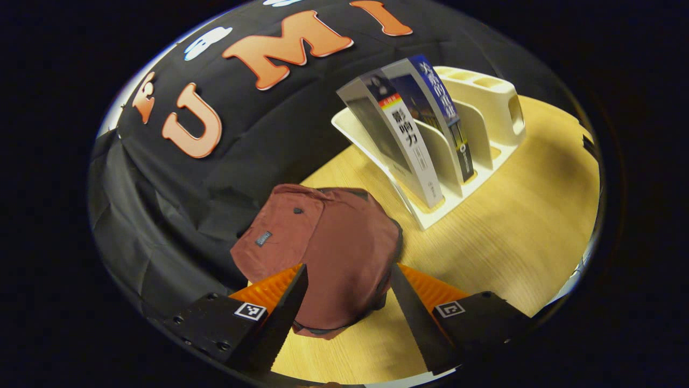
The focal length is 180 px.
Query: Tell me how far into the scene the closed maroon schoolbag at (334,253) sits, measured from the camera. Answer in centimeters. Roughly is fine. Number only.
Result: 29
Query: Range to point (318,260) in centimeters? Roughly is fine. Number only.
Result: 29
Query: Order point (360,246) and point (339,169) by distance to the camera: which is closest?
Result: point (360,246)
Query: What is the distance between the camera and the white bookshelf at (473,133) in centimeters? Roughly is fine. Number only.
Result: 22
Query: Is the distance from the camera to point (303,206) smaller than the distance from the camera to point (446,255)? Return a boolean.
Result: False
